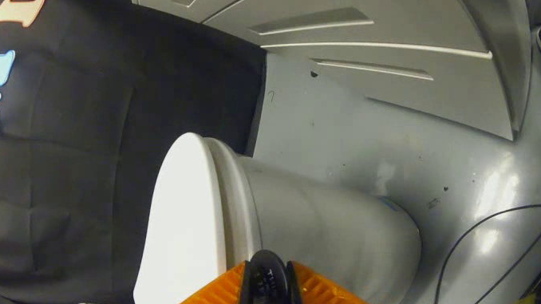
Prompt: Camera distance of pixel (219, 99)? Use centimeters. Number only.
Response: 104.6

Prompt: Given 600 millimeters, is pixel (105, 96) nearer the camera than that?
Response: no

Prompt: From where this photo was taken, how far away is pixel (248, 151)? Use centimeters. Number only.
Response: 114.5

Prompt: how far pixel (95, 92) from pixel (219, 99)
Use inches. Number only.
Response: 19.8

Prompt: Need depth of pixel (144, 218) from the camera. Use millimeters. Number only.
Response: 909

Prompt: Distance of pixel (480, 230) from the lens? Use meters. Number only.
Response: 0.294

